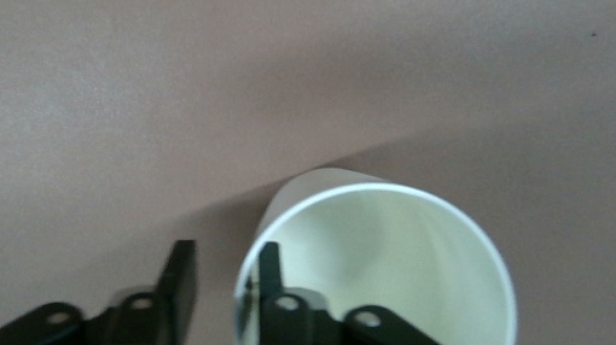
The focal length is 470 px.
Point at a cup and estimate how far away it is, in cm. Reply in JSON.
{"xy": [364, 239], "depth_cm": 20.3}
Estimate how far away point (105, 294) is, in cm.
21.2
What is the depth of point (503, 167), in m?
0.208
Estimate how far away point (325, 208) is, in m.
0.205
